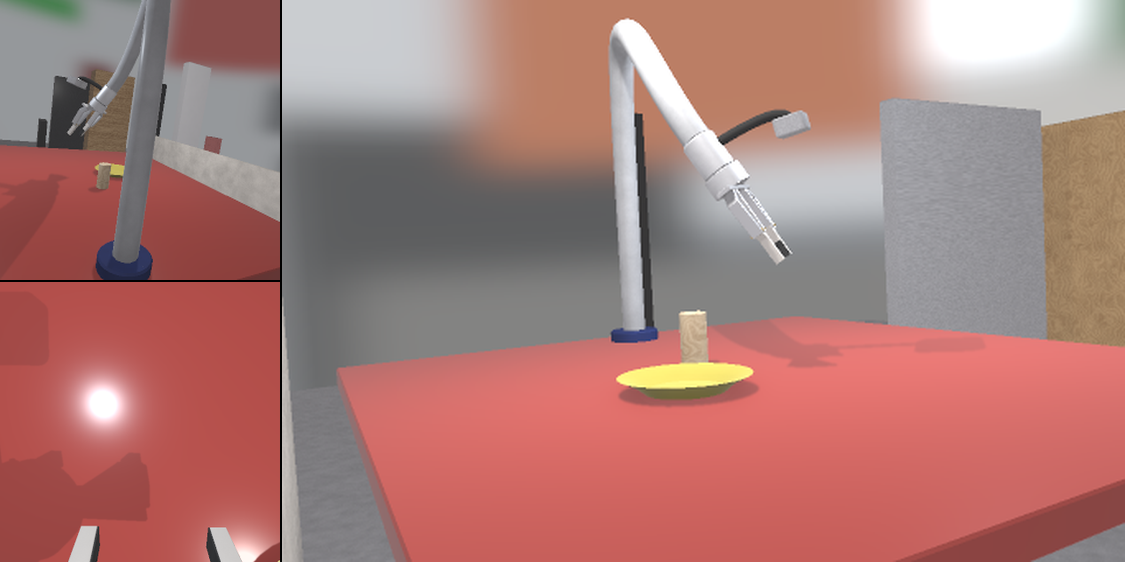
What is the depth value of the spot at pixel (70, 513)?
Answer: 303 mm
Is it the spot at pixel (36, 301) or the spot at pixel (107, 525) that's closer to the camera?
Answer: the spot at pixel (107, 525)
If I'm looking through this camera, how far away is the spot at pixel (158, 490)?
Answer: 301 mm
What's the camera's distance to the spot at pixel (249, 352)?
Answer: 326 mm
